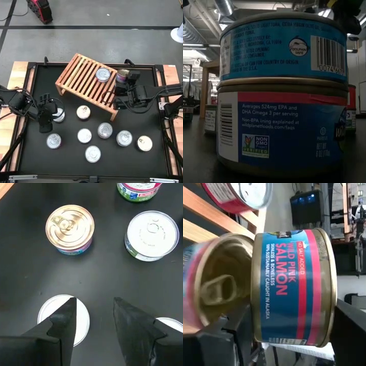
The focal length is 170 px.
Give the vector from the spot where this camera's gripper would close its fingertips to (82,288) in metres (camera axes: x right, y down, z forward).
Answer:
(-0.016, 0.006, 0.198)

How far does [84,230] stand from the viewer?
283mm

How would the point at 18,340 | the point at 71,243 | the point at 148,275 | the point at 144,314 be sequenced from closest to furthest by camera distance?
the point at 18,340 → the point at 144,314 → the point at 71,243 → the point at 148,275

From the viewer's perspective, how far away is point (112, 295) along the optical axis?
12.06 inches

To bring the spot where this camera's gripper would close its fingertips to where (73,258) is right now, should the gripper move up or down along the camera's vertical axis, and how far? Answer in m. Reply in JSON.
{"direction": "up", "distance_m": 0.050}

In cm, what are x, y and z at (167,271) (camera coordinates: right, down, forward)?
(13.8, -0.6, 31.7)

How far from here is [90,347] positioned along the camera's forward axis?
28.8 centimetres

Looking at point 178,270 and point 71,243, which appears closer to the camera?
point 71,243

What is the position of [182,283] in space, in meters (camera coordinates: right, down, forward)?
(0.163, 0.017, 0.313)

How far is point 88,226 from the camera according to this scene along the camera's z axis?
0.29 m

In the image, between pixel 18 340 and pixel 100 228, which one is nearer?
pixel 18 340

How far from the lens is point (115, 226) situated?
0.33 m

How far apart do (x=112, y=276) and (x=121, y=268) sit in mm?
22

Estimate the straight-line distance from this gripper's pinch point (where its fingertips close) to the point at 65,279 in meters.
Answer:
0.21

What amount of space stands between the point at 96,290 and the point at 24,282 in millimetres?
140

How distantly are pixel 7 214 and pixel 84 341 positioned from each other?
303 millimetres

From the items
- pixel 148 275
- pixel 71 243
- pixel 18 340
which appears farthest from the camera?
pixel 148 275

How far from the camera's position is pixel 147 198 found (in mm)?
332

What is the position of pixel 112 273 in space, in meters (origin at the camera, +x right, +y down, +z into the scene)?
(0.039, -0.002, 0.315)

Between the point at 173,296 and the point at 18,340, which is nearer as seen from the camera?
the point at 18,340

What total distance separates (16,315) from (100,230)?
23.1 centimetres

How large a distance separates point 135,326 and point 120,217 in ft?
0.98

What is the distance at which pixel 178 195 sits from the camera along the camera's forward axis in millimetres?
347

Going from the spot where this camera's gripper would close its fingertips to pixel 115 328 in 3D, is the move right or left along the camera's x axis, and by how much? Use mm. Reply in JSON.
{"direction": "right", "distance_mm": 42}

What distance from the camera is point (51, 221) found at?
0.932 feet

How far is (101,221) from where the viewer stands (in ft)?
1.10

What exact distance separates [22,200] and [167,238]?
0.979 feet
